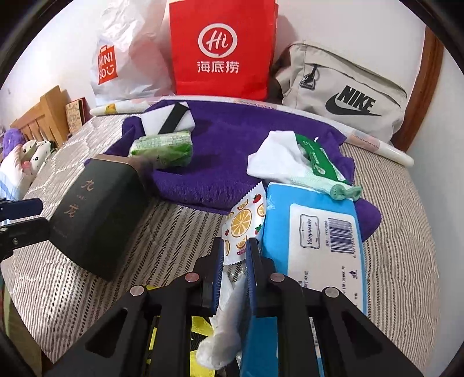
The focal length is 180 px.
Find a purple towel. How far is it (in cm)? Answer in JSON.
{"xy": [228, 132], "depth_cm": 29.4}
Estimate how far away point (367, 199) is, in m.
0.23
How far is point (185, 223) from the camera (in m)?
0.19
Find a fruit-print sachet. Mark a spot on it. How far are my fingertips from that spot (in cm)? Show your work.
Where the fingertips would meet: at (237, 246), depth ≈ 12.9 cm
Fruit-print sachet: at (244, 223), depth ≈ 15.9 cm
Ahead = object depth − fingertip depth = 15.9 − 12.9 = 3.0 cm
Right of the fingertips ≈ 0.6 cm
Down from the fingertips ≈ -1.4 cm
Distance = √(ahead² + right² + down²) = √(3.0² + 0.6² + (-1.4)²) = 3.4 cm
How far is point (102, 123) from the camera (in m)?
0.34
